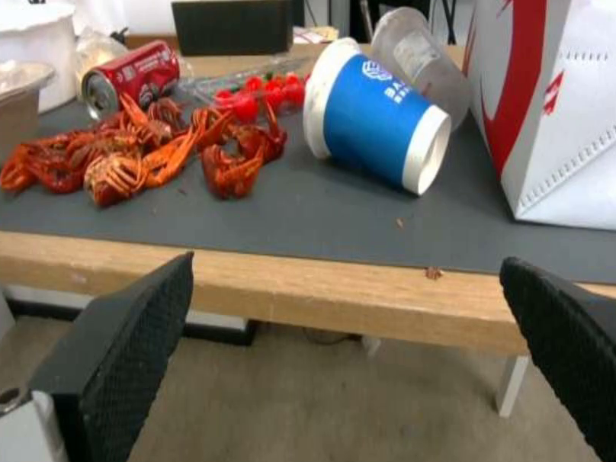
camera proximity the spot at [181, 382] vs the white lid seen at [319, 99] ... the white lid seen at [319, 99]
